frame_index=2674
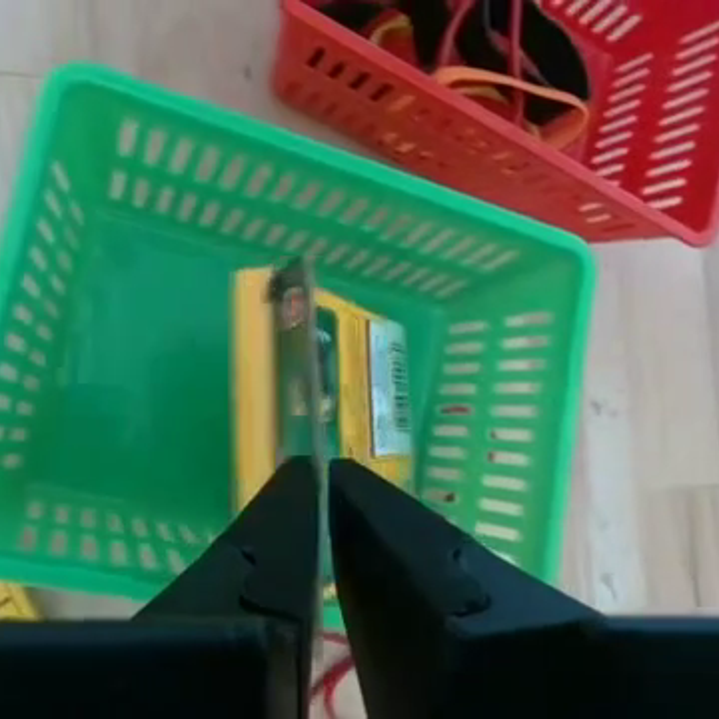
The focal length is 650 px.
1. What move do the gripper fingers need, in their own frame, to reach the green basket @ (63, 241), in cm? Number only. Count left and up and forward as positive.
(6.4, 2.9, 7.5)
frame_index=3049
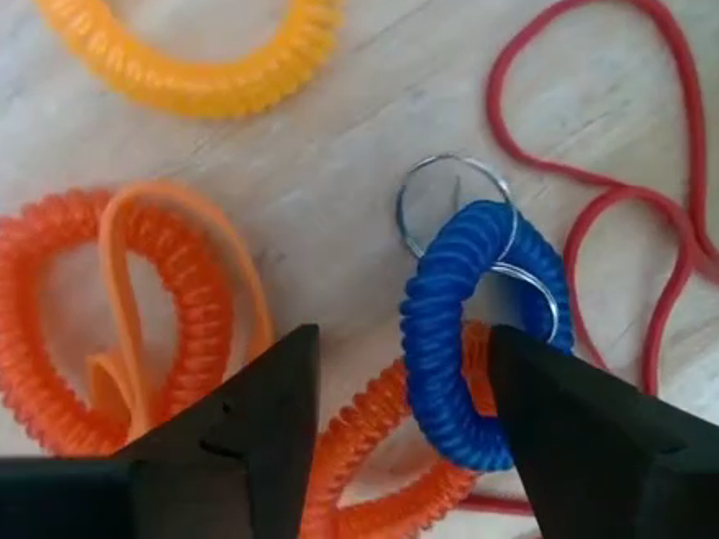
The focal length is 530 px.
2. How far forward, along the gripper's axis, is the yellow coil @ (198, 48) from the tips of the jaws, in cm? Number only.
0.5
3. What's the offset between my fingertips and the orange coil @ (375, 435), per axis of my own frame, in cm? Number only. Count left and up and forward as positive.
(0.7, -1.6, -0.8)
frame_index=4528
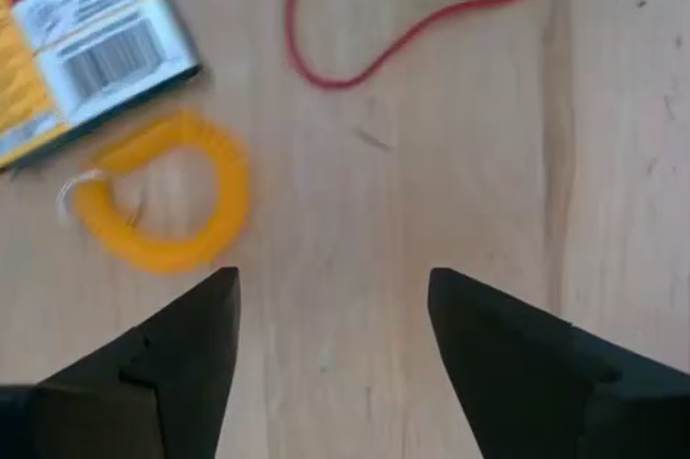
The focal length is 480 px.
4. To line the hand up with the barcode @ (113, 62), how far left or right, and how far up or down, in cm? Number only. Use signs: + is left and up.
(6.3, 4.7)
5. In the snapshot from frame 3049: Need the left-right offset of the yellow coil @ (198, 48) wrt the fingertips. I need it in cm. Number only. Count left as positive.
3.9
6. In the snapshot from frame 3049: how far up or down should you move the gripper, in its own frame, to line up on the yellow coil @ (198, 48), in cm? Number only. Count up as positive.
5.7
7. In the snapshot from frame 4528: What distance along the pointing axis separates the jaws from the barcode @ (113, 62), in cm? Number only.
4.7
